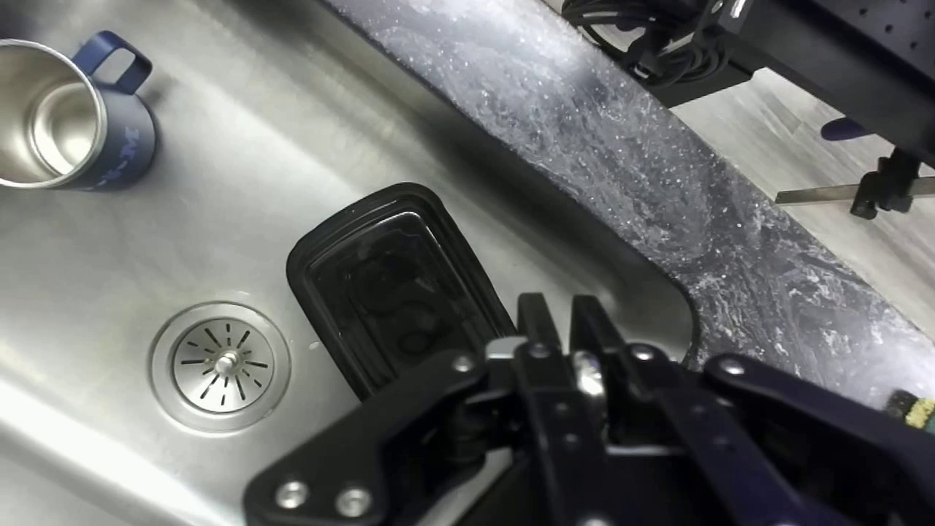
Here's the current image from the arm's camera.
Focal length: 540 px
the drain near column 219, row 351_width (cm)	11.5
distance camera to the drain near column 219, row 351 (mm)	481
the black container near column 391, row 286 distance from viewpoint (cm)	45.7
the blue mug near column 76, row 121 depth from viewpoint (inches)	16.7
